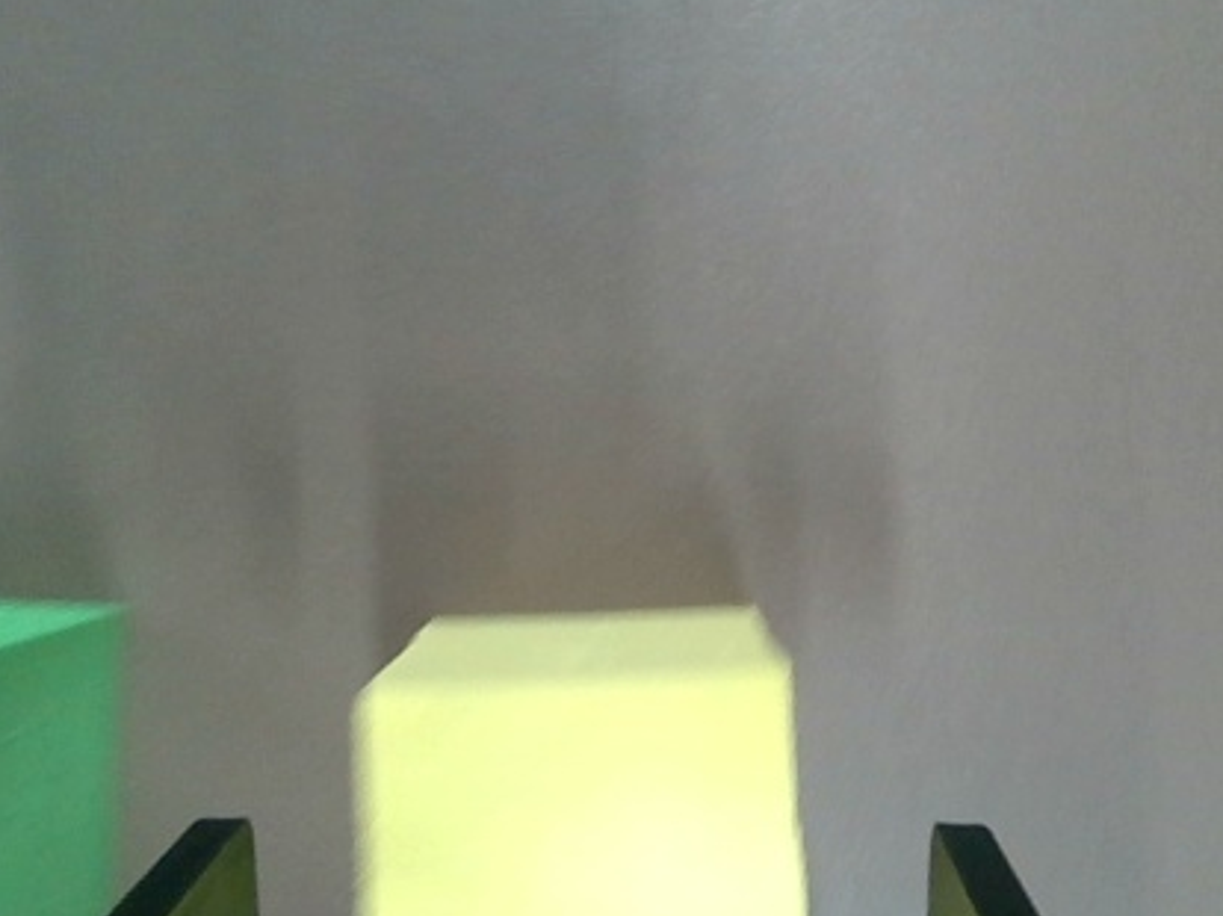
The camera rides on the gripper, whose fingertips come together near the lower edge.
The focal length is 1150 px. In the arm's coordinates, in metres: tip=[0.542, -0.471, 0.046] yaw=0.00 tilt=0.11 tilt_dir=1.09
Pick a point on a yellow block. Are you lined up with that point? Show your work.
Yellow block: pixel (580, 858)
Spot straight below the gripper: (593, 889)
Offset right in the image ≈ -0.002 m
Offset up in the image ≈ 0.008 m
Image right, in the arm's axes = (cos(yaw), sin(yaw)) = (cos(0.00), sin(0.00)) = (1.000, 0.000)
Image up, in the arm's axes = (-sin(yaw), cos(yaw)) = (0.000, 1.000)
Move = offset right × image right + offset up × image up = -0.002 × (1.000, 0.000) + 0.008 × (0.000, 1.000) = (-0.002, 0.008) m
New position = tip + move = (0.542, -0.471) + (-0.002, 0.008) = (0.540, -0.463) m
Distance to move = √((-0.002)² + 0.008²) = 0.008 m
Lined up (within 0.02 m)? 0.008 < 0.02, so yes
